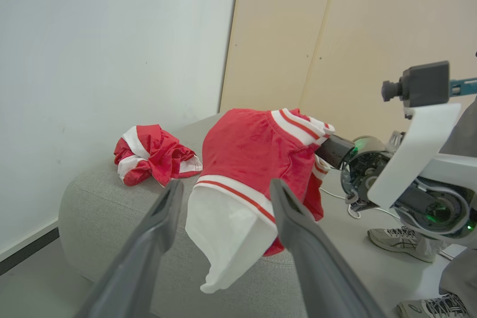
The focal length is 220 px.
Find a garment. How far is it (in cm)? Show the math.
Location: (151, 155)
Opposite edges: (115, 157), (194, 153)
Size in pixels = sqrt((194 - 115)^2 + (157 - 153)^2) = 79 px
Real size ≈ 17.0 cm
Depth = focal length * real size / size in pixels = 220 * 17.0 / 79 = 47.3 cm
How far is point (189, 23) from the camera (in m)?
1.026
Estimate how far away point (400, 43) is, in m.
1.209
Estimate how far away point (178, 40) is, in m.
0.995
